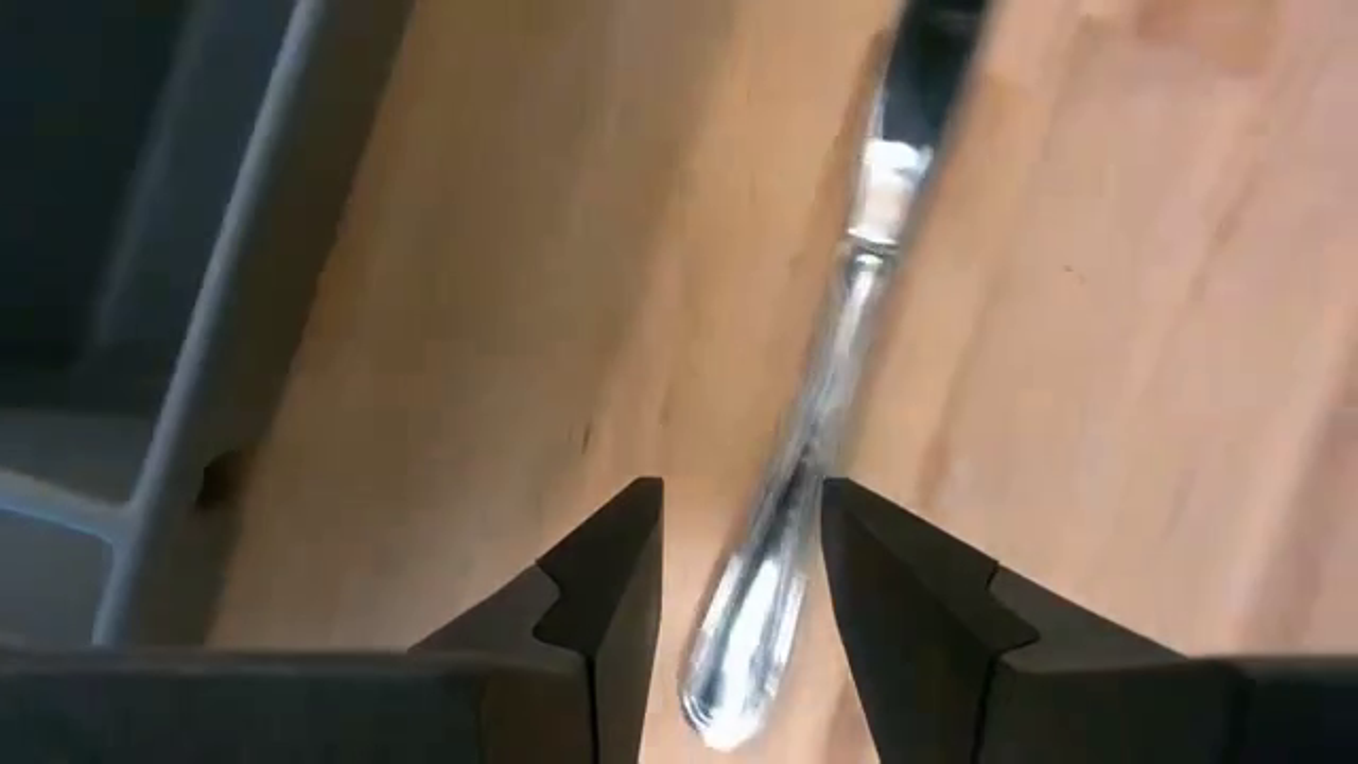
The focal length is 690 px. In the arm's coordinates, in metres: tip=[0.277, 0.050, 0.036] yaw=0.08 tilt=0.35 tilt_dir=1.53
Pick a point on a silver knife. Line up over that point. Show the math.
Silver knife: pixel (820, 406)
Spot straight below the gripper: (723, 476)
Gap right in the picture: about 0.021 m
Gap up in the picture: about 0.014 m
Picture right, in the arm's axes = (cos(yaw), sin(yaw)) = (cos(0.08), sin(0.08)) = (0.997, 0.080)
Picture up, in the arm's axes = (-sin(yaw), cos(yaw)) = (-0.080, 0.997)
Move = gap right * picture right + gap up * picture up = 0.021 * (0.997, 0.080) + 0.014 * (-0.080, 0.997) = (0.020, 0.016) m
Target = tip + move = (0.277, 0.050) + (0.020, 0.016) = (0.297, 0.066) m
Length of the move = sqrt(0.020^2 + 0.016^2) = 0.026 m
Lined up before the move (within 0.02 m)? 0.026 >= 0.02, so no
